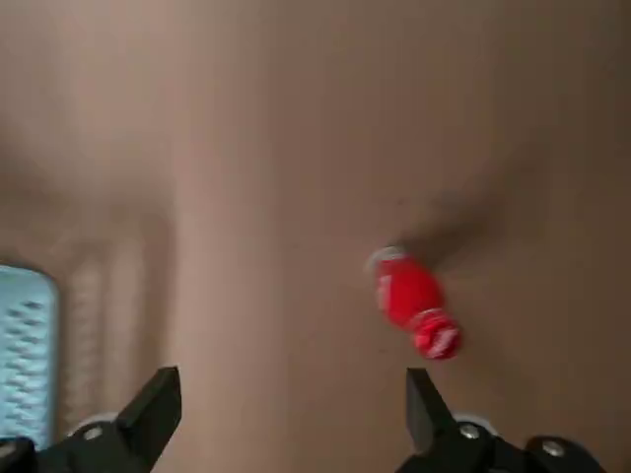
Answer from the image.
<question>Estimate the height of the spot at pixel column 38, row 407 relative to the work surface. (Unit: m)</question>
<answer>Relative to the work surface, the height of the spot at pixel column 38, row 407 is 0.035 m.</answer>
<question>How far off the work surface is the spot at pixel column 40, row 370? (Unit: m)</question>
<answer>Relative to the work surface, the height of the spot at pixel column 40, row 370 is 0.020 m.</answer>
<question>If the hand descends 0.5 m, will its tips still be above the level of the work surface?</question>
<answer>No.</answer>
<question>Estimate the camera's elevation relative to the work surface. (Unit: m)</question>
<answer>The lens's height over the work surface is 0.415 m.</answer>
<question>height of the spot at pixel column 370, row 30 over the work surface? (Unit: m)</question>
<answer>Relative to the work surface, the height of the spot at pixel column 370, row 30 is 0.000 m.</answer>
